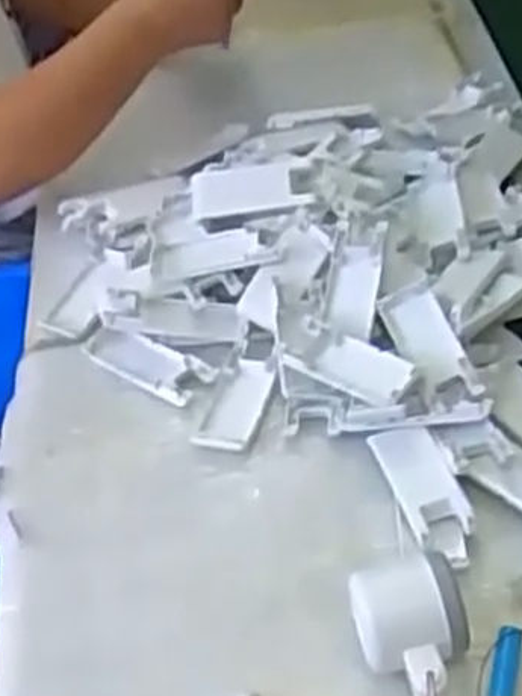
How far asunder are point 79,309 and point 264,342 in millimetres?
148

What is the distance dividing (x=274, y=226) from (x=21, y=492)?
0.279 metres

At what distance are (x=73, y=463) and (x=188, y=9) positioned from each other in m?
0.420

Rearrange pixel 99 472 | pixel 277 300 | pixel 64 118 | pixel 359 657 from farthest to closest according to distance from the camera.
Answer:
1. pixel 64 118
2. pixel 277 300
3. pixel 99 472
4. pixel 359 657

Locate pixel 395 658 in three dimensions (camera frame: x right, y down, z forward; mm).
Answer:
(72, 165, 555)

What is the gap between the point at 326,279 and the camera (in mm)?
803

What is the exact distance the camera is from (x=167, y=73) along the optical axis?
1214mm

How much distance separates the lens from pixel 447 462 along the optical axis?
67.2 centimetres

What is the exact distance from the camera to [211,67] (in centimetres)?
119.6

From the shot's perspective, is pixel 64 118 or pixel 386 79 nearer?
pixel 64 118

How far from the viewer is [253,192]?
2.910ft

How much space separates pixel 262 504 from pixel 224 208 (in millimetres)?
293

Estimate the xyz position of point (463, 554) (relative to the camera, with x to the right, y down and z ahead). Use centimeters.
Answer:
(12.1, 12.3, 62.8)

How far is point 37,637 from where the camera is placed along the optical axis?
621 mm

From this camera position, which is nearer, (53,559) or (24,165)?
(53,559)

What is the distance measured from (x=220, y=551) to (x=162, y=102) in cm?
69.3

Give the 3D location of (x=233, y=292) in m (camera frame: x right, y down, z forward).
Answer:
(-0.020, -0.041, 0.836)

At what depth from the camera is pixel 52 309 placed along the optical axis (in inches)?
34.35

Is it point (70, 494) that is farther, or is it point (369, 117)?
point (369, 117)

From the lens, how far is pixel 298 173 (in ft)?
2.879

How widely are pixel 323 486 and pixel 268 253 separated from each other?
0.202 metres

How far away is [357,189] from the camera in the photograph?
87.8 cm

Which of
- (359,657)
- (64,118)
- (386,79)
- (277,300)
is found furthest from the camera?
(386,79)
